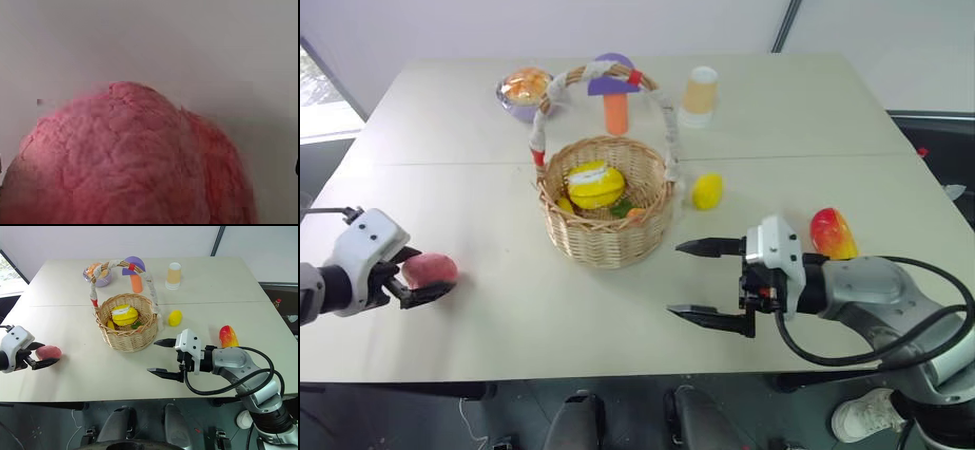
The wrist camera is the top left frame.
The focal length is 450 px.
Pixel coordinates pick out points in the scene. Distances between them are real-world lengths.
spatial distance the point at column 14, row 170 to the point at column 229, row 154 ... 2 inches
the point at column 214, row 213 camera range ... 4 inches
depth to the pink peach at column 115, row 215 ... 3 inches
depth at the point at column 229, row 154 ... 4 inches
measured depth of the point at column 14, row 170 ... 3 inches
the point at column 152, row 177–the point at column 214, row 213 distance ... 1 inch
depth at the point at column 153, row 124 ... 3 inches
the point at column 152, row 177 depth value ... 3 inches
